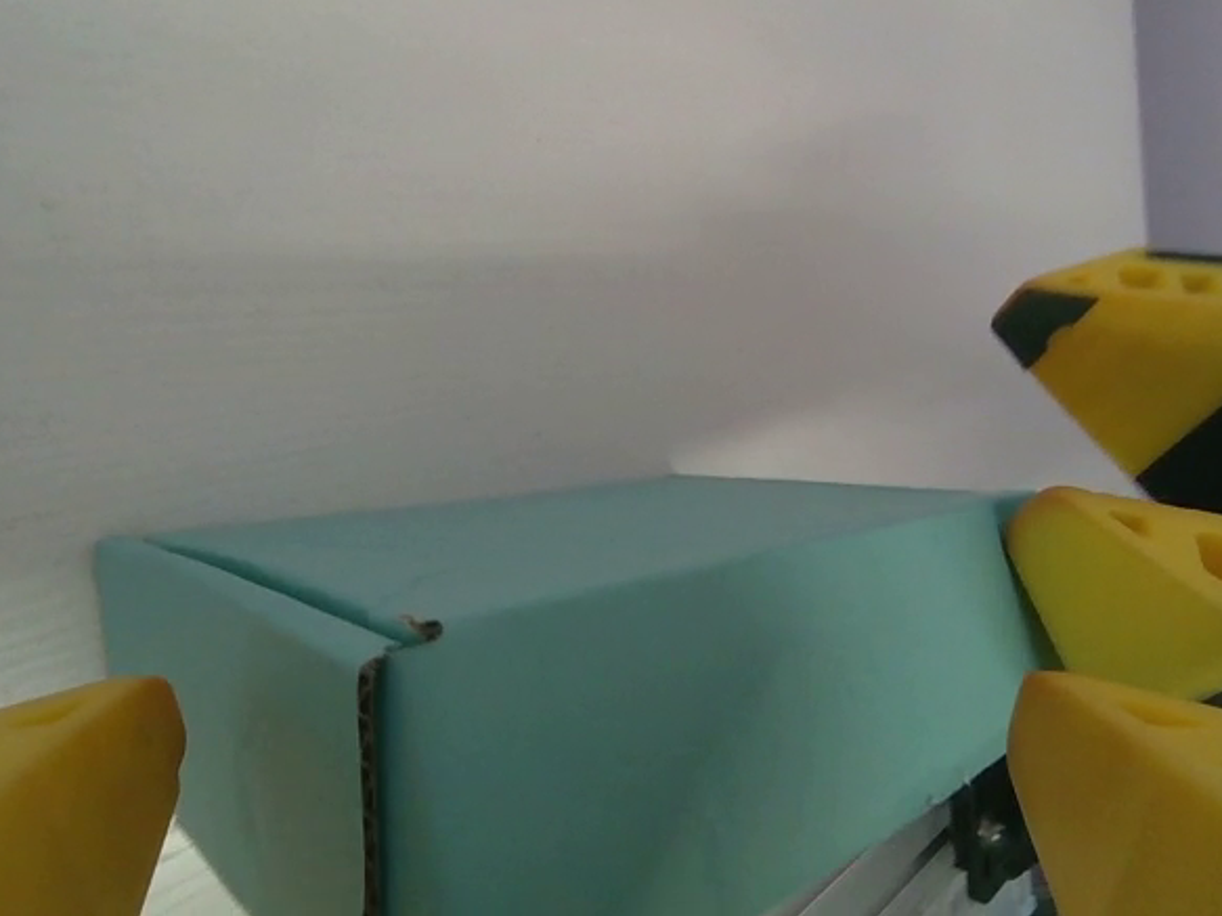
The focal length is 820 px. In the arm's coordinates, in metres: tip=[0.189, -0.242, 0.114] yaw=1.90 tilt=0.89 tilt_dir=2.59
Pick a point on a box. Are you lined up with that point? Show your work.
Box: pixel (613, 667)
Going straight down, the gripper lands at: (580, 719)
Offset right in the picture ≈ 0.000 m
Offset up in the picture ≈ 0.006 m
Picture right, in the arm's axes = (cos(yaw), sin(yaw)) = (cos(1.90), sin(1.90)) = (-0.323, 0.946)
Picture up, in the arm's axes = (-sin(yaw), cos(yaw)) = (-0.946, -0.323)
Move = offset right × picture right + offset up × picture up = 0.000 × (-0.323, 0.946) + 0.006 × (-0.946, -0.323) = (-0.006, -0.002) m
Goal = tip + move = (0.189, -0.242) + (-0.006, -0.002) = (0.183, -0.244) m
Distance to move = √((-0.006)² + (-0.002)²) = 0.006 m
Lined up (within 0.02 m)? 0.006 < 0.02, so yes
